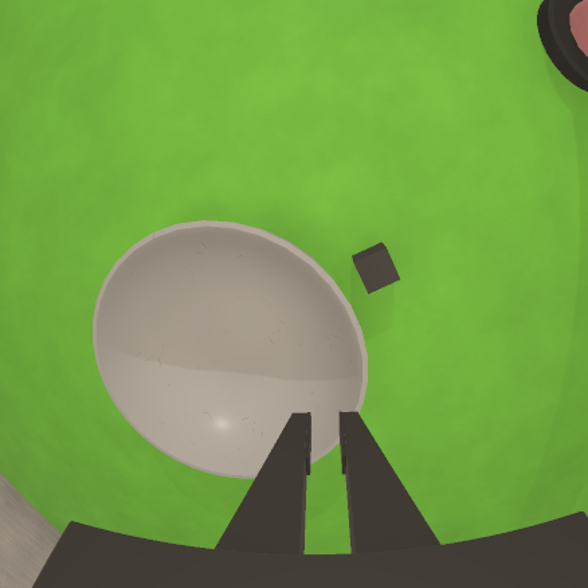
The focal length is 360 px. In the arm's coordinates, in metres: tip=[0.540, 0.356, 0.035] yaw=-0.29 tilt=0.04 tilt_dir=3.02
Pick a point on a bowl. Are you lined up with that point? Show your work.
Bowl: pixel (226, 345)
Where the gripper would land: (329, 311)
Offset right in the image ≈ -0.078 m
Offset up in the image ≈ -0.036 m
Image right, in the arm's axes = (cos(yaw), sin(yaw)) = (cos(-0.29), sin(-0.29)) = (0.958, -0.286)
Image up, in the arm's axes = (-sin(yaw), cos(yaw)) = (0.286, 0.958)
Move = offset right × image right + offset up × image up = -0.078 × (0.958, -0.286) + (-0.036) × (0.286, 0.958) = (-0.085, -0.012) m
Goal = tip + move = (0.540, 0.356) + (-0.085, -0.012) = (0.455, 0.344) m
Distance to move = √((-0.085)² + (-0.012)²) = 0.086 m
Lined up (within 0.02 m)? 0.086 ≥ 0.02, so no
